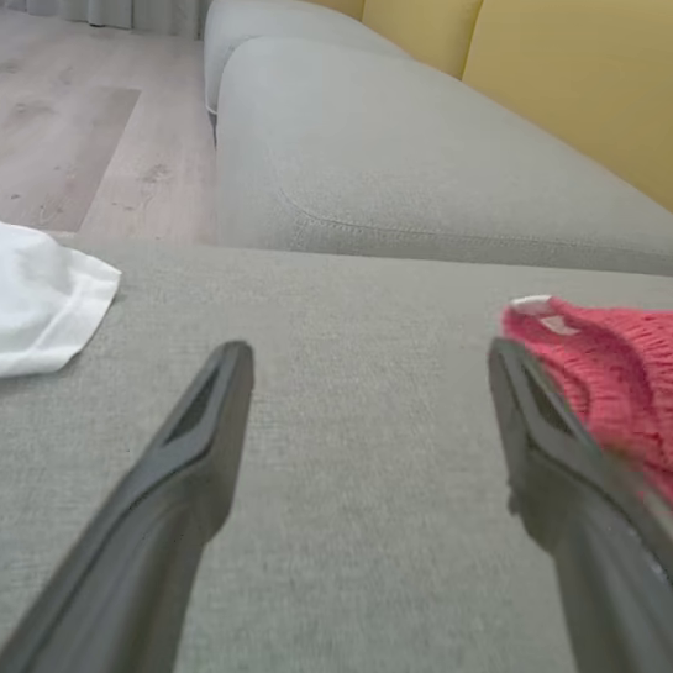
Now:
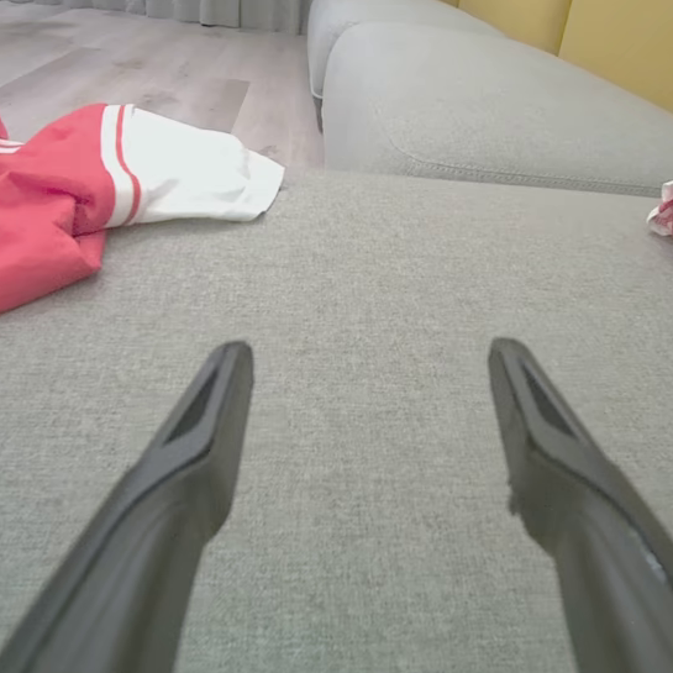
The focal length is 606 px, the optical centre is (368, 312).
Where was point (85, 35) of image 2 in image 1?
out of view
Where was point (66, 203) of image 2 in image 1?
out of view
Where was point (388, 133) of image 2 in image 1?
[278, 180]
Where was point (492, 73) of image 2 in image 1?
[395, 104]
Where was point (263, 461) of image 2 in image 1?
out of view
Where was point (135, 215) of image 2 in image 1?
out of view
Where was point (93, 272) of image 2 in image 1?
out of view
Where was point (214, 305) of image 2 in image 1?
out of view
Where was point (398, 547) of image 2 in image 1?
out of view
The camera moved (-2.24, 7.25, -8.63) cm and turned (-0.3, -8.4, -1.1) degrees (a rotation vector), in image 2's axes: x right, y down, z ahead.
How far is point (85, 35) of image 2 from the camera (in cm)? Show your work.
Same point in image 1: out of view, so can't triangulate
Estimated depth ≈ 272.2 cm
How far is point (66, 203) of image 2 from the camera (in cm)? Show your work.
Same point in image 1: out of view, so can't triangulate
Estimated depth ≈ 28.6 cm
